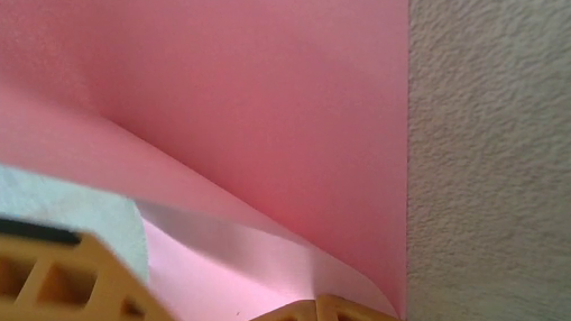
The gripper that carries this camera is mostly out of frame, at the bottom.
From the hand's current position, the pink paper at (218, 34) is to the left.
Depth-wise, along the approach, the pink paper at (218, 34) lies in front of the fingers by 9 millimetres.
